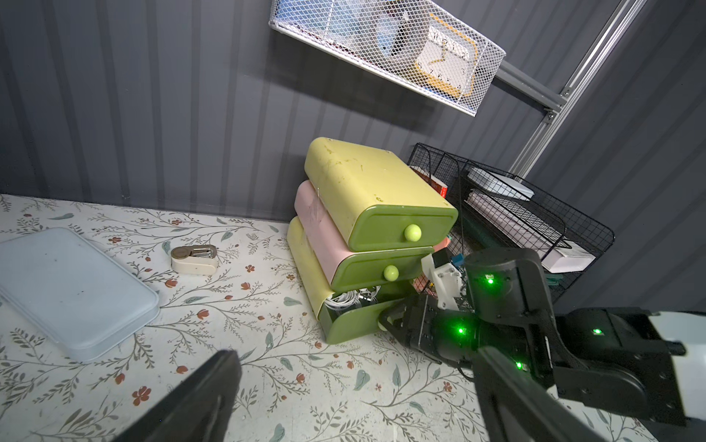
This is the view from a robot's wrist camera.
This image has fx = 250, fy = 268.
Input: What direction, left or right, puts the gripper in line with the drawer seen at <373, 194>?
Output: Right, no doubt.
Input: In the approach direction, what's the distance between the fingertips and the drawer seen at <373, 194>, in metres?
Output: 0.236 m or so.
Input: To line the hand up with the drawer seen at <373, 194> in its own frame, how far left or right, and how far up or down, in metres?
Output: Move 0.027 m to the right and 0.028 m down.
